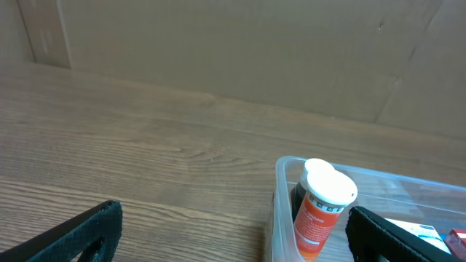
Measure the sideways offset of the white cap at column 314, row 163 from the jaws.
Options: 3.1 inches right | 3.1 inches left
3.1 inches right

Moving forward 10 inches along where it's aimed, does the hand stay short of the white cap at column 314, row 163?
Options: Yes | No
No

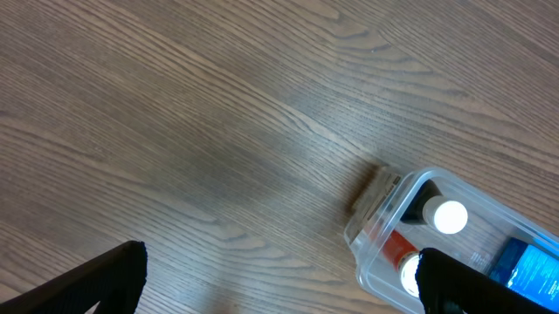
Measure the sideways offset of the white cap at column 445, row 213 from the jaws.
Options: 5.5 inches right | 5.5 inches left
5.5 inches right

Moving forward 2 inches along where it's aimed, does the hand stay short of the white cap at column 445, row 213?
Options: No | Yes
Yes

